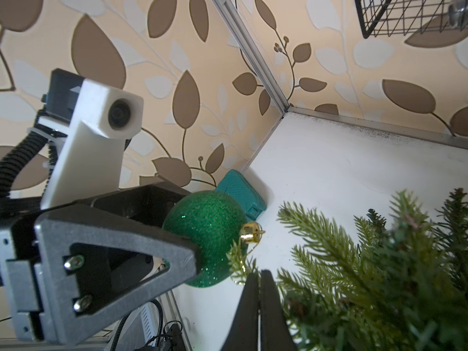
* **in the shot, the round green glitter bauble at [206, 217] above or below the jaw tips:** Above
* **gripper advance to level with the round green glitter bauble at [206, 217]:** 28 millimeters
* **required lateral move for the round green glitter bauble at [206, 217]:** Left
